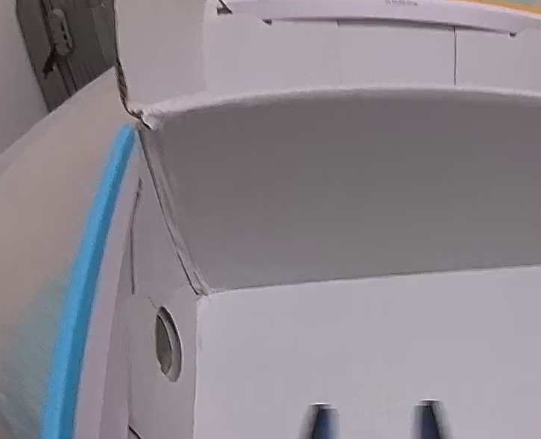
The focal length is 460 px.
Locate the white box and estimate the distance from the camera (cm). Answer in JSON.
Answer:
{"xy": [526, 358], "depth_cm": 21.2}

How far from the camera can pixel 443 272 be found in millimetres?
259

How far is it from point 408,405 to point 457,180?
115 millimetres

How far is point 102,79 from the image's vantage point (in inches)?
20.95

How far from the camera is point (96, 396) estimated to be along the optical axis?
0.116 m

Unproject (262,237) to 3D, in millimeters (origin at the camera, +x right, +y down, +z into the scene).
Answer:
(-4, 9, 237)

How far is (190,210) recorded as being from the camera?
8.77 inches

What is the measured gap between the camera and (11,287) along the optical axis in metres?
0.304

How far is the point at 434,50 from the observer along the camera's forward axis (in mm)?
393

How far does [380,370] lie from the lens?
219 mm

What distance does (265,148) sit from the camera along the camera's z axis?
0.201 m

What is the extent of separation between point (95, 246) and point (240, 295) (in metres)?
0.136

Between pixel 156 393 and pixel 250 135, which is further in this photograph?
pixel 250 135

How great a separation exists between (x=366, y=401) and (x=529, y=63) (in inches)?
14.67

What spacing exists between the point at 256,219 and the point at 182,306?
0.060m

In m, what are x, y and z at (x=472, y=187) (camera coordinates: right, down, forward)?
(0.100, -0.019, 0.215)

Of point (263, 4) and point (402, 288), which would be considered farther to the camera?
point (263, 4)

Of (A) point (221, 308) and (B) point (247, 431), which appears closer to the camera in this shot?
(B) point (247, 431)
